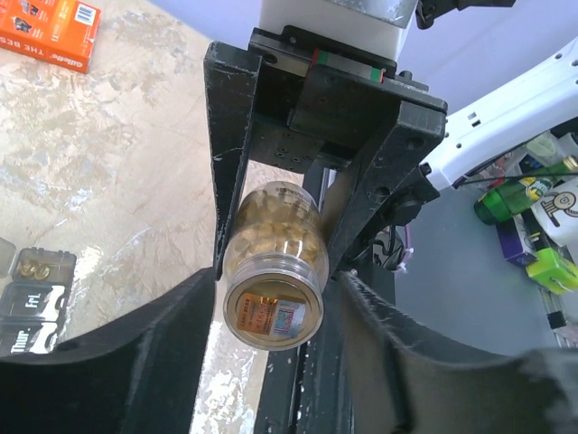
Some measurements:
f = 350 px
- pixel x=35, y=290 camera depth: 0.260 metres
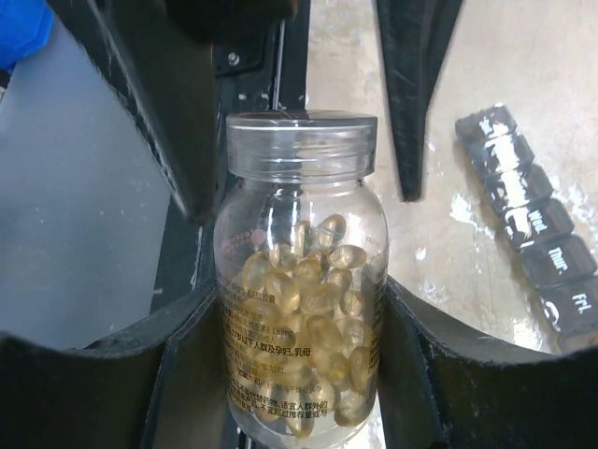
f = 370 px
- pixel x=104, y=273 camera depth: 0.401 metres
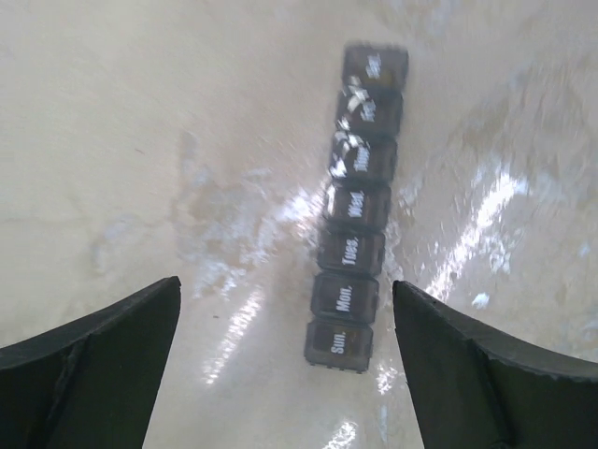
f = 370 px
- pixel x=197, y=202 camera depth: 0.254 metres
